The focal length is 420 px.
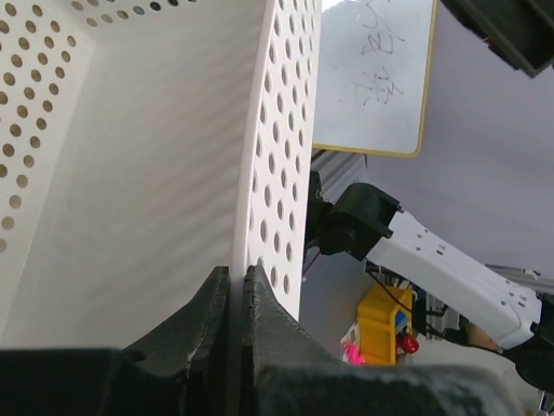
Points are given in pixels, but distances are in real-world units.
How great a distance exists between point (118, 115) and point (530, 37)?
25.8 cm

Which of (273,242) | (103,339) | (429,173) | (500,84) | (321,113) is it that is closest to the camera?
(273,242)

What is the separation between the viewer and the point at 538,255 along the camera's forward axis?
0.749 m

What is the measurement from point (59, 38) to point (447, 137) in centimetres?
63.0

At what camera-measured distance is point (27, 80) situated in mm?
264

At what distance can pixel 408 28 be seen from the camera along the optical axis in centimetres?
61.7

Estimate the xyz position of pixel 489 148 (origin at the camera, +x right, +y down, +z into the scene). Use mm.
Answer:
(352, -99, 704)

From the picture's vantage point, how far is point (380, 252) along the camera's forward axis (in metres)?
0.508

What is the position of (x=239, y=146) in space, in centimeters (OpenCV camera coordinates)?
(-2.2, -3.5, 23.9)

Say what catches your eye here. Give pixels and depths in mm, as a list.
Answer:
- white basket [126,157]: 261 mm

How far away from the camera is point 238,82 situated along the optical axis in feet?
0.850

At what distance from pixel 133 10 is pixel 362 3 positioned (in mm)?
404

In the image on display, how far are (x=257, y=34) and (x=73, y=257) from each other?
0.179 m

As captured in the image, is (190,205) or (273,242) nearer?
(273,242)

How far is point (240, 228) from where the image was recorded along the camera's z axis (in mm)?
138

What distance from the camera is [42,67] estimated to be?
27.3 cm

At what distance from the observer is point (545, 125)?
0.645 meters

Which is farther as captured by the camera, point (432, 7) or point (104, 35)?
point (432, 7)
